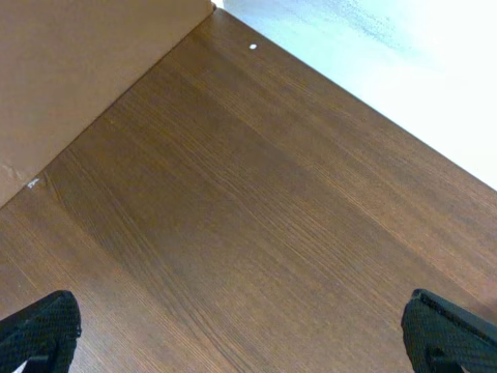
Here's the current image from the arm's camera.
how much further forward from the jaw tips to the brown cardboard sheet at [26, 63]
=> Roughly 34.5 cm ahead of the tips.
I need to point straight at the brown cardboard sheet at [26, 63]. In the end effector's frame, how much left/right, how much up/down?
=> The gripper should go 26.1 cm left and 3.1 cm up.
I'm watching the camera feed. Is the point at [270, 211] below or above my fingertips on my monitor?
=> In the photo, the point at [270, 211] is above the fingertips.
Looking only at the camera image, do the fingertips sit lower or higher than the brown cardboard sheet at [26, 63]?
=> In the camera image, the fingertips appear lower than the brown cardboard sheet at [26, 63].
